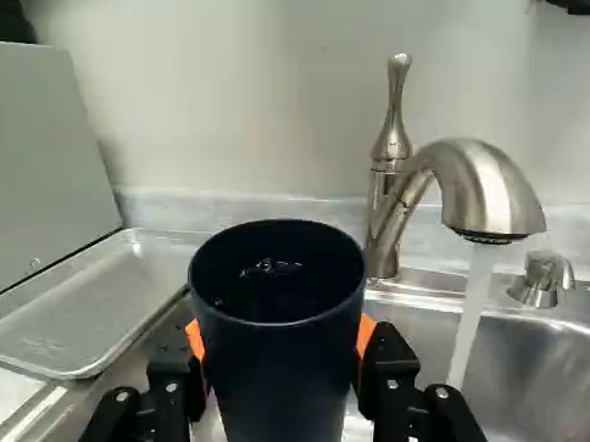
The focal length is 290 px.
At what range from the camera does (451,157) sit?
0.208 meters

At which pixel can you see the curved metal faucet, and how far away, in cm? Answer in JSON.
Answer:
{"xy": [468, 182], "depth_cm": 18.6}

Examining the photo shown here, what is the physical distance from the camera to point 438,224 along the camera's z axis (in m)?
0.461

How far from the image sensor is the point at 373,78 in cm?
44.2

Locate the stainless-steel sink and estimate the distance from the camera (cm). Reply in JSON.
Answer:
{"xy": [579, 399], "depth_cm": 33.1}

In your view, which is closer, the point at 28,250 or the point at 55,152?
the point at 28,250

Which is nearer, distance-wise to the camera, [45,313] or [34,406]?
[34,406]

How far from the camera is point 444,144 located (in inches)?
8.84

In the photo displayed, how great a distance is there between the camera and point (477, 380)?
0.381m

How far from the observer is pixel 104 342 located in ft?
1.005

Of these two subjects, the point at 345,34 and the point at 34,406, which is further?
the point at 345,34

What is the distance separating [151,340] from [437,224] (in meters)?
0.436

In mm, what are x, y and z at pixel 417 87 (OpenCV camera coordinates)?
(166, -181, 434)

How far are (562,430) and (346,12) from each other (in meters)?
0.604

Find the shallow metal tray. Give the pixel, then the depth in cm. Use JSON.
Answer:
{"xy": [72, 314], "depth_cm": 36.0}

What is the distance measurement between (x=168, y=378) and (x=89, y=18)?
24.68 inches

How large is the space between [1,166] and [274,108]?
38.1 centimetres

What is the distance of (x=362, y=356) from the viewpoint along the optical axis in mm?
130

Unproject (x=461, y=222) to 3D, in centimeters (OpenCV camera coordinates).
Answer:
(9.5, 0.1, 17.4)

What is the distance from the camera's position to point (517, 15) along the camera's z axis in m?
0.385
